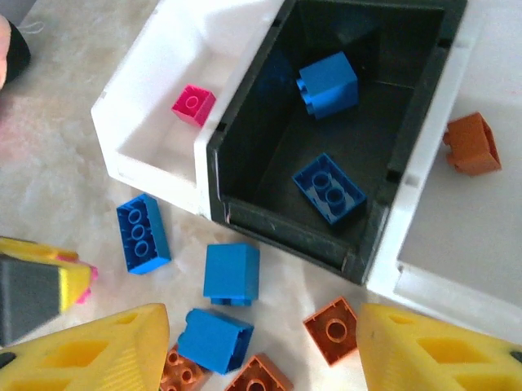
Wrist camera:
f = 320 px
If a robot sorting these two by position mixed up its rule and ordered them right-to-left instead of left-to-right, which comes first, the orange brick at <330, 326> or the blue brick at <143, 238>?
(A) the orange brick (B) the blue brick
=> (A) the orange brick
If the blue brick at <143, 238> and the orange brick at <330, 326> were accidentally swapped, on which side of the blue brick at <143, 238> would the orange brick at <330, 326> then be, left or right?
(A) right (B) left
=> (B) left
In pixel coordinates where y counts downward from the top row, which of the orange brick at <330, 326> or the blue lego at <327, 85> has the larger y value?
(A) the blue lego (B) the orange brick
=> (B) the orange brick
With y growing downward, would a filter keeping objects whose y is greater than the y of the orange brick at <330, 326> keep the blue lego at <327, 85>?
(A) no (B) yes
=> (A) no
